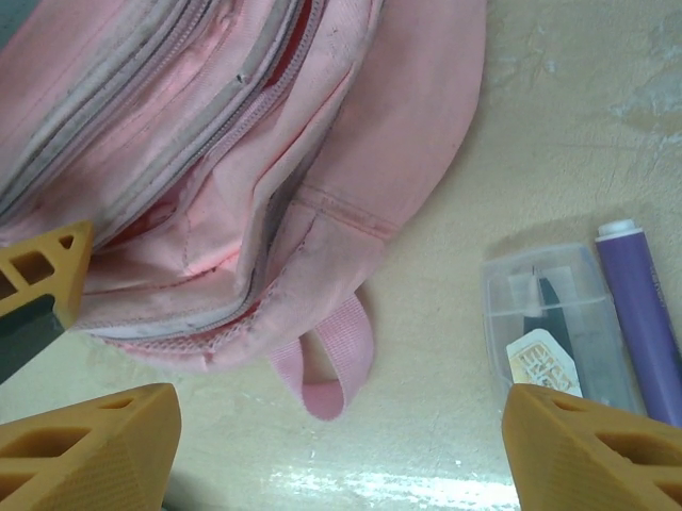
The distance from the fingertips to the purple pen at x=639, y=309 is 12.3 cm.
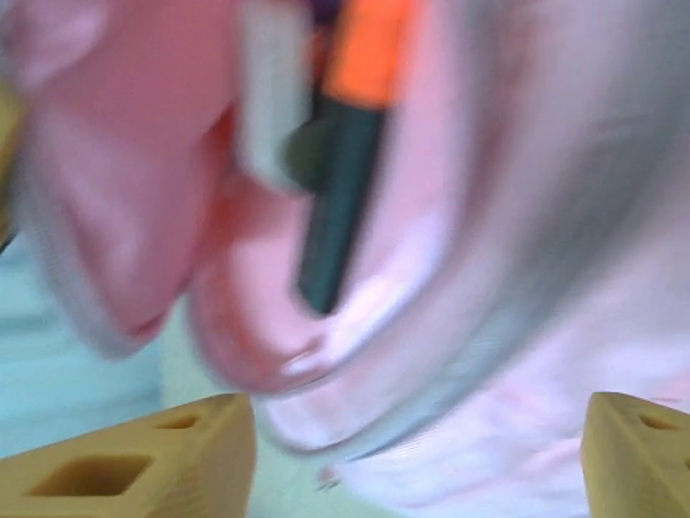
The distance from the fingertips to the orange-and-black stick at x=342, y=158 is 10.0 cm.
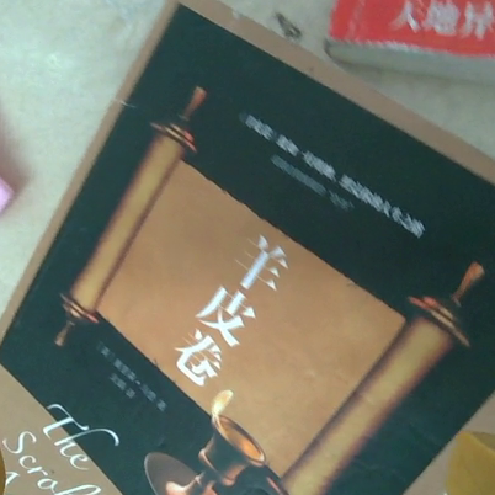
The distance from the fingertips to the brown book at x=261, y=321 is 5.3 cm.
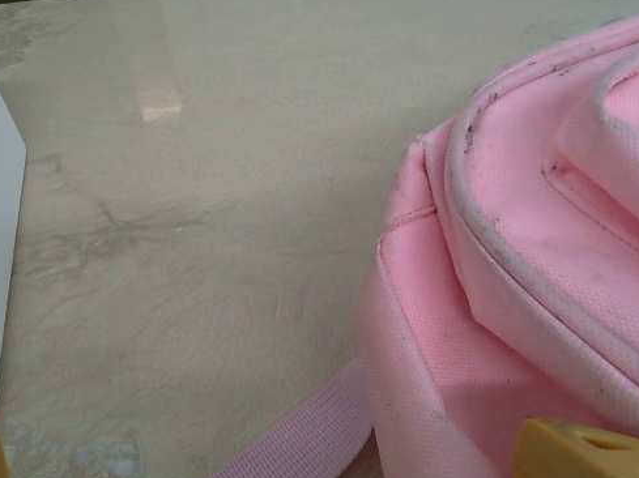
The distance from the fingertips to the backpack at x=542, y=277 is 6.4 cm.
